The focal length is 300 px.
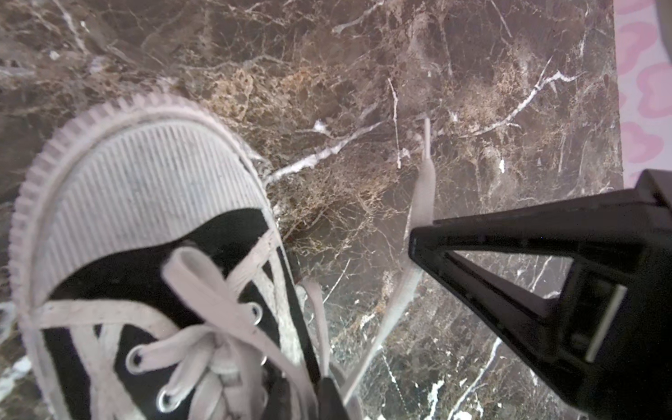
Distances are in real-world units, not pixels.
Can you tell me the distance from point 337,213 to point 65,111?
5.38 inches

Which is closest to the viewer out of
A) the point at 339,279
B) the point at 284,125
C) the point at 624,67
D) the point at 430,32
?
the point at 284,125

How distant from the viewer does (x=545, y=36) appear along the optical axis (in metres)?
0.330

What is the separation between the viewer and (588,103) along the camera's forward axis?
1.306 feet

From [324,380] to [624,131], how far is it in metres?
0.587

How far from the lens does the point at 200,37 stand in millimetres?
138

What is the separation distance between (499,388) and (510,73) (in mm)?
273

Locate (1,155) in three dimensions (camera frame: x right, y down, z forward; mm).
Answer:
(-122, -19, 97)

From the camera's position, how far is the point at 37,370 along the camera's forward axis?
8.2cm

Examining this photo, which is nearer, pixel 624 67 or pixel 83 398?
pixel 83 398

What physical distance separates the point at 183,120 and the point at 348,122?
0.361 feet

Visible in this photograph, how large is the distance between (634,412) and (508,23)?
0.953ft

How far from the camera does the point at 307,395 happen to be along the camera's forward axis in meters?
0.091

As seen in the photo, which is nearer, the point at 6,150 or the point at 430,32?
the point at 6,150

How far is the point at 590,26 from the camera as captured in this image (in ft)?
1.287

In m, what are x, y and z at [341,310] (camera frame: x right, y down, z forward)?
(0.002, 0.059, 0.189)

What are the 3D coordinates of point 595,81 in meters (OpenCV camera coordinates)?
(0.306, -0.142, 0.407)

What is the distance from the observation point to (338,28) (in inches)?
7.25

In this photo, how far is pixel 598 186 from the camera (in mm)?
426

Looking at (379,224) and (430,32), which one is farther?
(430,32)

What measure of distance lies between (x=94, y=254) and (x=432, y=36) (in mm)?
243

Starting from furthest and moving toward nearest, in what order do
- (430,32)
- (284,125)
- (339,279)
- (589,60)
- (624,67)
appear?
(624,67) > (589,60) > (430,32) > (339,279) > (284,125)

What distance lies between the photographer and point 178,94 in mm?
133
